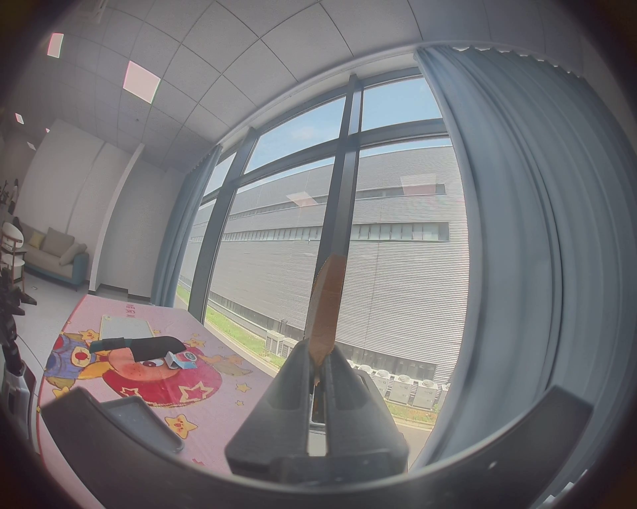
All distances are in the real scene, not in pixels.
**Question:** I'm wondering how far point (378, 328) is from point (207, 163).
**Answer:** about 2.90 metres

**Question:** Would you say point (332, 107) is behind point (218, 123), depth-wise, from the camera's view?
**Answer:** no

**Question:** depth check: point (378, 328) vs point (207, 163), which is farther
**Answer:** point (207, 163)

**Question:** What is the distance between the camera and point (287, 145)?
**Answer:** about 1.41 metres

